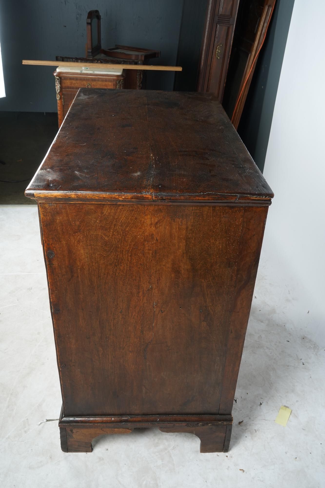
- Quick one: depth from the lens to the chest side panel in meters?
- 1.95 metres
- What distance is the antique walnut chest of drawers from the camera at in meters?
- 1.88 metres
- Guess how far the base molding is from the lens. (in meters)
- 2.15 metres
